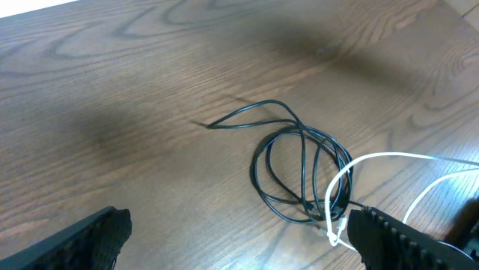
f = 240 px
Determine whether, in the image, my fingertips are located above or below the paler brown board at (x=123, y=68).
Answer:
Below.
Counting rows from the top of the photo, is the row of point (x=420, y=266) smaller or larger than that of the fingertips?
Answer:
Larger.
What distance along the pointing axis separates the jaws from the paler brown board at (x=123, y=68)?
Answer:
35 cm.
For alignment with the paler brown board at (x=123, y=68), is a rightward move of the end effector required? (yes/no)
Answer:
No.
